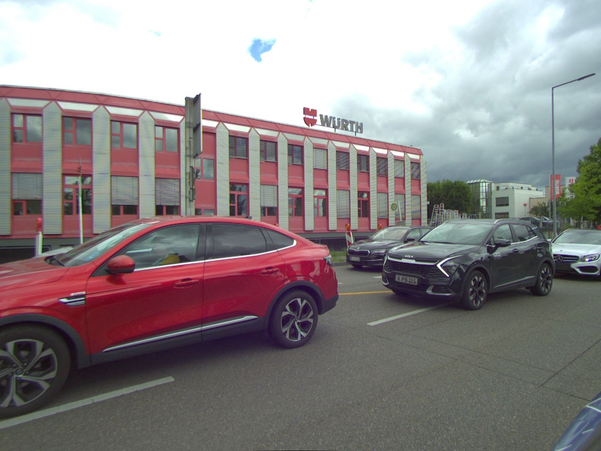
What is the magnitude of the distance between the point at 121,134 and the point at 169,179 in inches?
247

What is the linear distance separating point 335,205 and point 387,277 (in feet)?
65.1

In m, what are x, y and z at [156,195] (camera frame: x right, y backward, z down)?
(-7.78, -20.15, -1.53)

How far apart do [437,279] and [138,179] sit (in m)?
17.4

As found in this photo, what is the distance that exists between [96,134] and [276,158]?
10441 millimetres

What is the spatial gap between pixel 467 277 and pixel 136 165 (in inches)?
709

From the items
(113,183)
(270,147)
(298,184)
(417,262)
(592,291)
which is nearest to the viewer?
(417,262)

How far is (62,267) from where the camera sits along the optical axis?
320 centimetres

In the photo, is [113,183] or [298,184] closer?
[113,183]

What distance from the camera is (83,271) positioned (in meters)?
3.23

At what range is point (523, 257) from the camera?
7.47m

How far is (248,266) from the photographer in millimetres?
4126

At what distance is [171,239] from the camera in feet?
13.6

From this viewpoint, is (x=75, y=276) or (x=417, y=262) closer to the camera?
(x=75, y=276)

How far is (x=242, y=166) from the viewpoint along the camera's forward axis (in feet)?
75.8

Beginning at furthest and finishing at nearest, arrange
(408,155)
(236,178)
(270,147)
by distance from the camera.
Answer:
(408,155), (270,147), (236,178)

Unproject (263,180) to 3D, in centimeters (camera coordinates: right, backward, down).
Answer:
(-238, -2377, -274)

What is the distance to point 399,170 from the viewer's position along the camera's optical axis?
31.3 m

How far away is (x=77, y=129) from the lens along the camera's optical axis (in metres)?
22.4

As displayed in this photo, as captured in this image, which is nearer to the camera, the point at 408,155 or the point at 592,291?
the point at 592,291

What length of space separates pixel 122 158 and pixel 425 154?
25185 mm

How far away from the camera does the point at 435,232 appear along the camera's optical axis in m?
8.38

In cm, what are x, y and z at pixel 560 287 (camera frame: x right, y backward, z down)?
(626, -902, 143)
